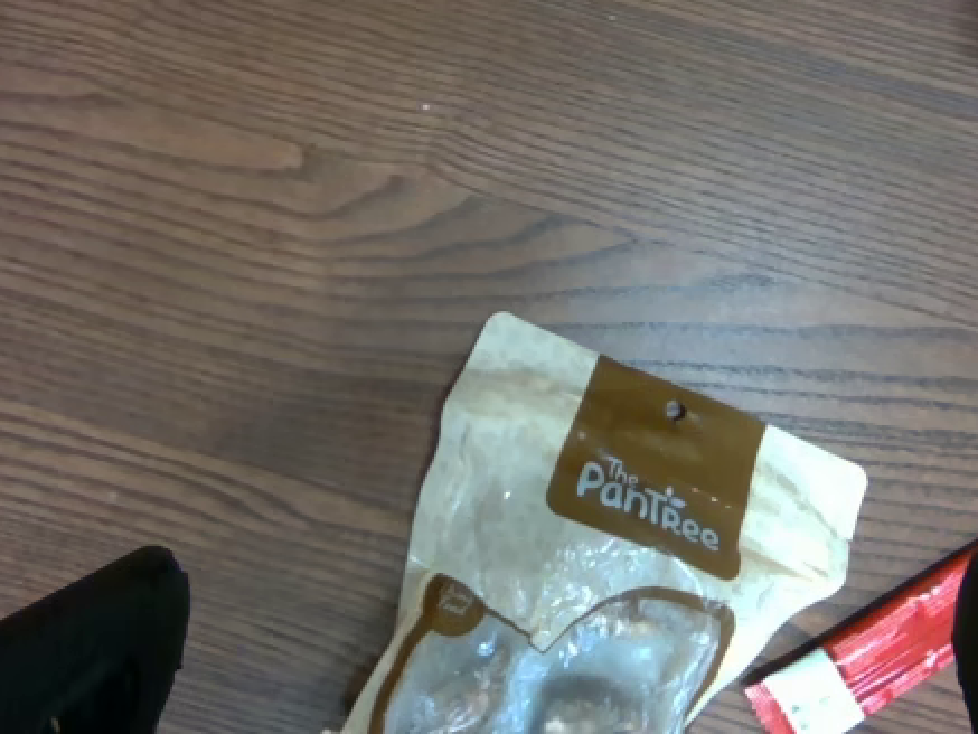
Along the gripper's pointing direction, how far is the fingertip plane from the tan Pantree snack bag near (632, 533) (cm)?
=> Close to 12cm.
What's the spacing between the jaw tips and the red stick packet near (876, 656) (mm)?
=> 224mm in a straight line.
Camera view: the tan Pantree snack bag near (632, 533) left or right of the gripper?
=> Right, I think.
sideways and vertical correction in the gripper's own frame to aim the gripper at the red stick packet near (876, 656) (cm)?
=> Move 12cm right and 15cm down.
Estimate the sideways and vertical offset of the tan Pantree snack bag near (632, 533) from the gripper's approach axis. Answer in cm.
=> You'd move 2cm right and 10cm down.
